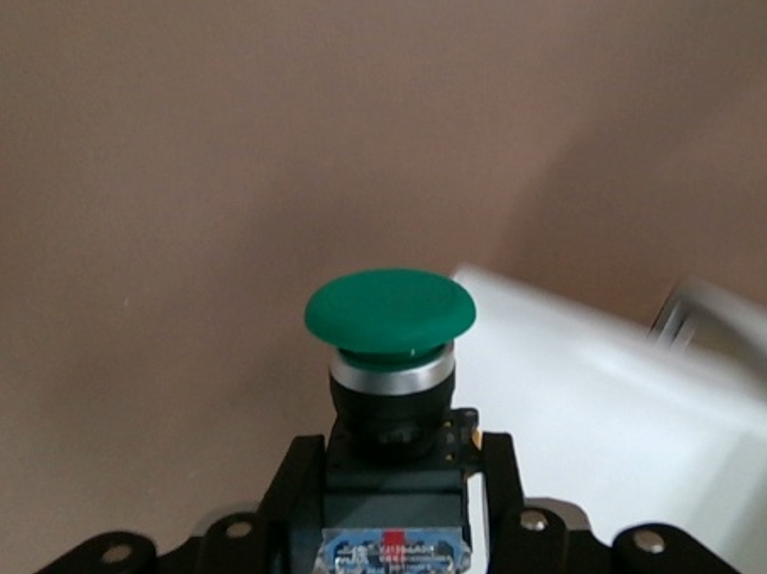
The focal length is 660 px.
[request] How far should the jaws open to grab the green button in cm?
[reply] About 3.6 cm
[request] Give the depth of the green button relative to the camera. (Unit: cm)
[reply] About 13.9 cm
